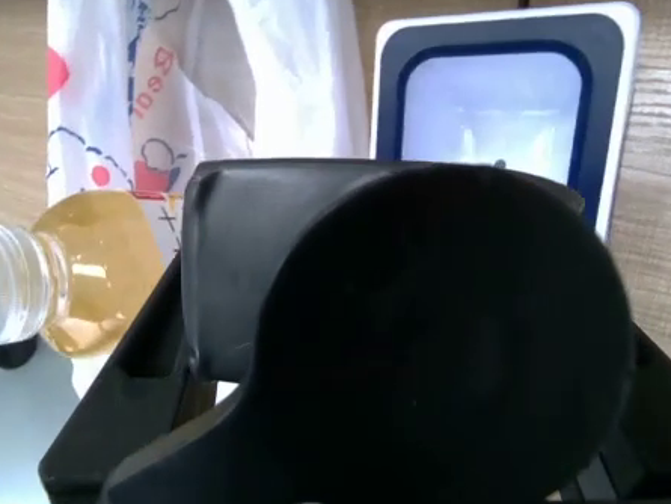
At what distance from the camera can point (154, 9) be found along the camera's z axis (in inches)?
12.45

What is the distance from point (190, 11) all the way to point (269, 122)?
145 millimetres

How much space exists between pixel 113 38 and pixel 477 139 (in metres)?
0.199

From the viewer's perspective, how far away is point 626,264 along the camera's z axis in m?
0.239

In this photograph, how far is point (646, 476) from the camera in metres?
0.068

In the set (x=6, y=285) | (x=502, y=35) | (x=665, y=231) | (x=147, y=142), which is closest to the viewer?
(x=6, y=285)

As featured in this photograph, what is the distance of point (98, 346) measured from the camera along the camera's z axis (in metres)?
0.186

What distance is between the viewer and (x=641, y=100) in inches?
9.22

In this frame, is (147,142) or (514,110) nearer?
(514,110)

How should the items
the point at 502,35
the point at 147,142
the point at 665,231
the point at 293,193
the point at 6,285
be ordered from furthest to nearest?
the point at 147,142, the point at 665,231, the point at 502,35, the point at 6,285, the point at 293,193

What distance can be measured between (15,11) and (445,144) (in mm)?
457

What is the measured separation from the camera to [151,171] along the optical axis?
1.109ft

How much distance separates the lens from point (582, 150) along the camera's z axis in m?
0.178

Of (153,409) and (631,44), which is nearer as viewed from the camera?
(153,409)

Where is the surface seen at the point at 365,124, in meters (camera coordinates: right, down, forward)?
(0.014, -0.059, 0.229)

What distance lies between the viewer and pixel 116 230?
0.179 meters

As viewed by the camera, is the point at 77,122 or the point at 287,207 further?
the point at 77,122

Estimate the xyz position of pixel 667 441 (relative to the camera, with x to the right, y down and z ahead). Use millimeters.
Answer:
(48, 27, 72)

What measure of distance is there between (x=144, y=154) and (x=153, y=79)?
2.04 inches

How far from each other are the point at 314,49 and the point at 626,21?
0.123 meters

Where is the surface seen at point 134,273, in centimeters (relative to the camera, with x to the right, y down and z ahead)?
(-7.3, 0.8, 17.8)

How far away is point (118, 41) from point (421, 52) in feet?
0.550

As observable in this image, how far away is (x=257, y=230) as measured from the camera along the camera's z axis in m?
0.067
